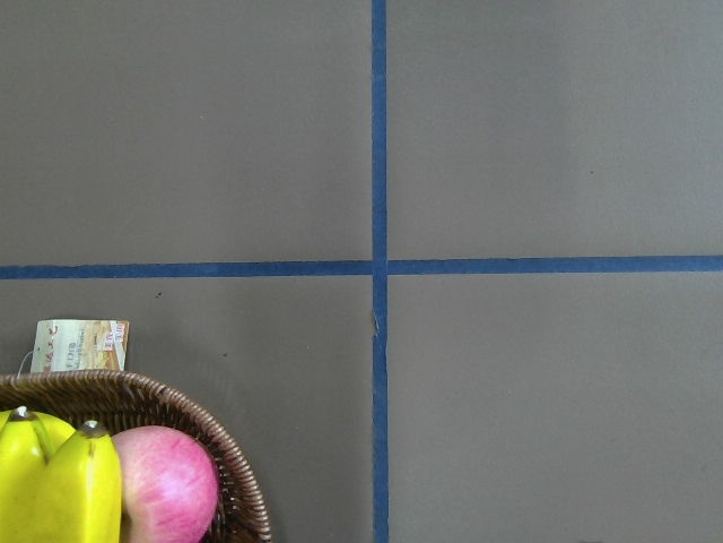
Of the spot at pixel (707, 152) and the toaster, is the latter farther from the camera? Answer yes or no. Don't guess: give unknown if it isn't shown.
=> unknown
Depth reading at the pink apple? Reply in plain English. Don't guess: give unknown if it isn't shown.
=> The pink apple is at a depth of 11.3 in.
